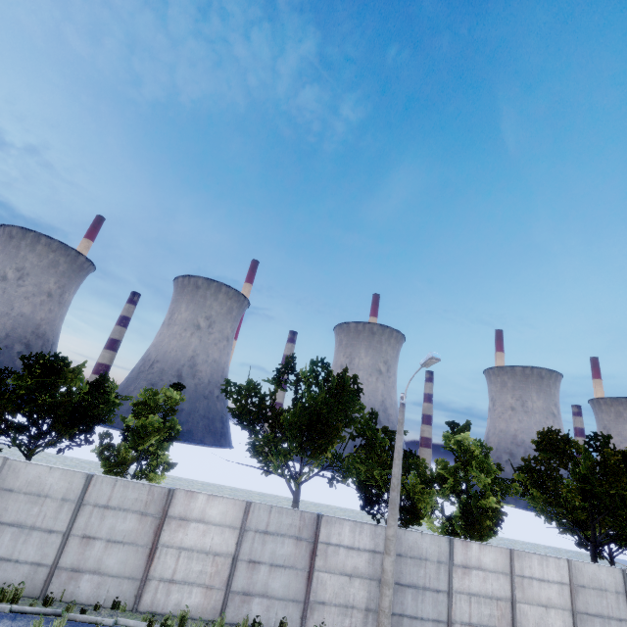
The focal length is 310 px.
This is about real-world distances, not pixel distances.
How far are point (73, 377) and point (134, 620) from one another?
11.3 m

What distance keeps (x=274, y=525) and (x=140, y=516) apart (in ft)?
16.0

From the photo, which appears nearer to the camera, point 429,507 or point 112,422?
point 429,507

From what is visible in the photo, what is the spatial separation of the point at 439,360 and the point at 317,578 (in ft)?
31.0

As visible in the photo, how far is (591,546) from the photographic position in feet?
60.6

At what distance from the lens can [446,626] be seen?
12.2 meters

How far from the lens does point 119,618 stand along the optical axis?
9797 mm

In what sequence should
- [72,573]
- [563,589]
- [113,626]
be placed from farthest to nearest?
1. [563,589]
2. [72,573]
3. [113,626]

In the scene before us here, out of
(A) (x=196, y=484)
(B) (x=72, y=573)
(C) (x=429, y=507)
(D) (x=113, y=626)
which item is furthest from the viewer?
(A) (x=196, y=484)

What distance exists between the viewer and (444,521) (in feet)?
52.7

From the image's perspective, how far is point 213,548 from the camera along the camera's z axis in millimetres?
11500

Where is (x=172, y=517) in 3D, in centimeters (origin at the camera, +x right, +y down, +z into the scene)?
(-518, 752, 1155)

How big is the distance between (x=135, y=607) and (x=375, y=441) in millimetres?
10996

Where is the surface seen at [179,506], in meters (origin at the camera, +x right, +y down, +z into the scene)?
(-4.99, 7.22, 11.70)

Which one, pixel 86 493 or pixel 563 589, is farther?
pixel 563 589

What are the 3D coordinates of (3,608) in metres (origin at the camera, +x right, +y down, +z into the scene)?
(-9.17, 8.74, 9.27)

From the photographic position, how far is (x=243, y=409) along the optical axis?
17.4m

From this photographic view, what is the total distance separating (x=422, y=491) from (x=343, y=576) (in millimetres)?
7117

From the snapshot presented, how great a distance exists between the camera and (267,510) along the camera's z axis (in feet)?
40.2

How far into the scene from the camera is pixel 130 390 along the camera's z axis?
255ft

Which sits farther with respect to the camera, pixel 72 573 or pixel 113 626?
pixel 72 573

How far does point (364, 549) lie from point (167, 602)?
7291 mm

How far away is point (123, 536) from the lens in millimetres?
11016
